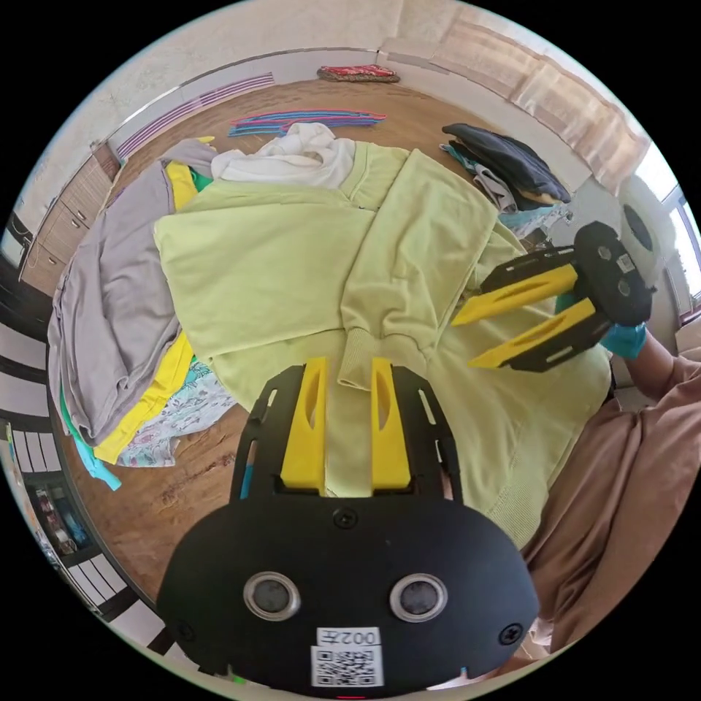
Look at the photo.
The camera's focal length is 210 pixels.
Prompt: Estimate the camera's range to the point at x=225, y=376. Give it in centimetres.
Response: 23.2 centimetres

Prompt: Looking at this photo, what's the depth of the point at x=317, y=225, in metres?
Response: 0.281 metres

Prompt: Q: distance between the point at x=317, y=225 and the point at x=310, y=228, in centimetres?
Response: 1.3 centimetres

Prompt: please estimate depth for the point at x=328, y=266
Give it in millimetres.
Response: 281 millimetres

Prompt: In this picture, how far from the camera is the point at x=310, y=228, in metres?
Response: 0.278 metres

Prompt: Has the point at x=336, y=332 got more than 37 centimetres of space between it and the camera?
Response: No

